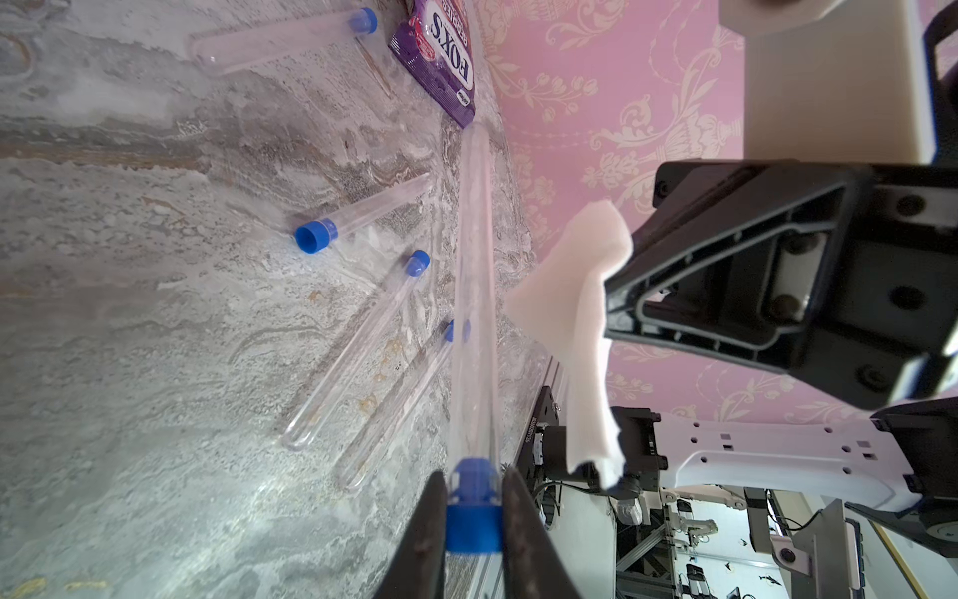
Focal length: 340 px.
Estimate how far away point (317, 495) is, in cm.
17.8
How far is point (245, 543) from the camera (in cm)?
14.7
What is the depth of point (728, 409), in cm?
66.8
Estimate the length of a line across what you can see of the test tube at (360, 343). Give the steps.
Real size ≈ 15.5 cm
Edges: (290, 449), (423, 251)
Size in pixels = √((423 - 290)² + (449 - 251)²) = 239 px
